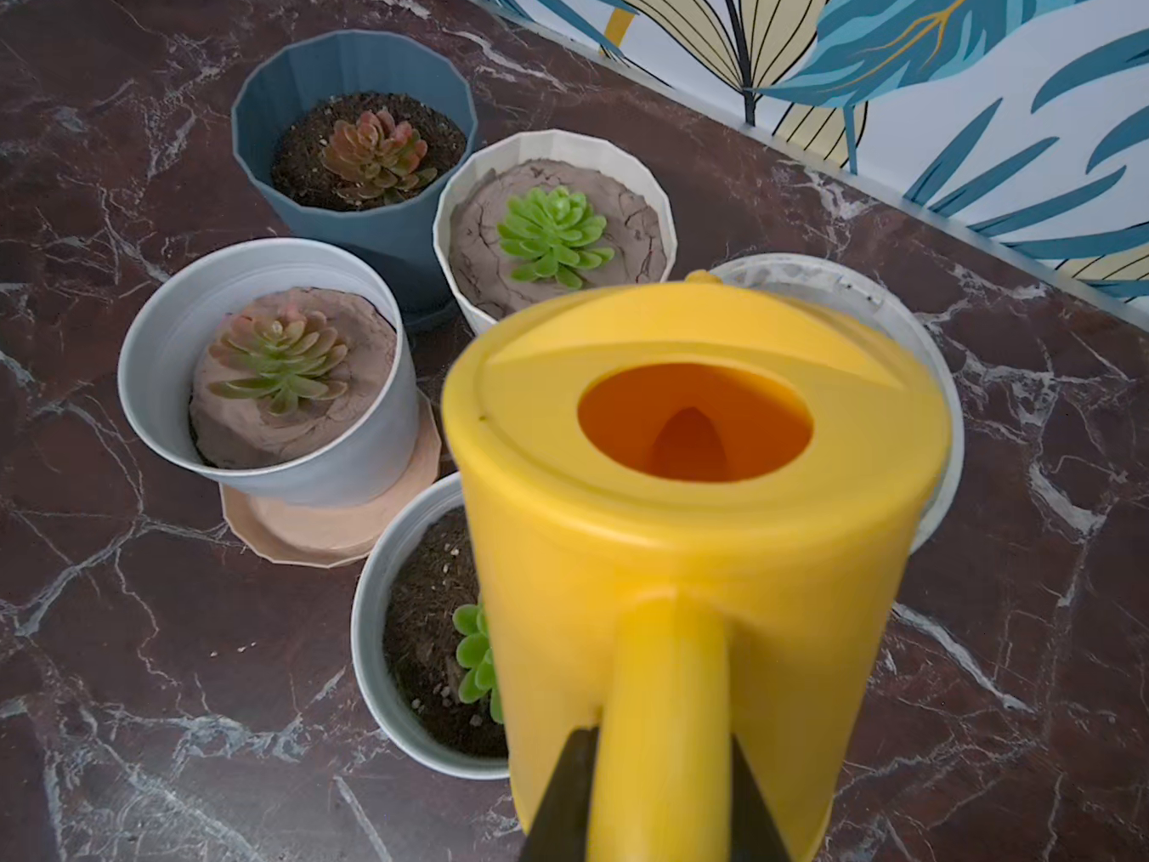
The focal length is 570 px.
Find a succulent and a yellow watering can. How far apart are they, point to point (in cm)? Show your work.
Succulent: at (371, 154), depth ≈ 35.1 cm
Yellow watering can: at (716, 564), depth ≈ 7.5 cm
Gap in the image plane ≈ 25.2 cm
Depth gap = 35.1 - 7.5 = 27.6 cm
Straight-line distance = sqrt(gap in the image plane^2 + depth gap^2) = sqrt(25.2^2 + 27.6^2) = 37.4 cm
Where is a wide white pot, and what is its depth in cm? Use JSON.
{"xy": [348, 469], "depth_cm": 30.3}
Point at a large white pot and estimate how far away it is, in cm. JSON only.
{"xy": [399, 540], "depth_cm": 27.9}
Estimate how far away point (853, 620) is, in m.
0.092
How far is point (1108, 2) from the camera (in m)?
0.386
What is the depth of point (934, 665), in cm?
39.5
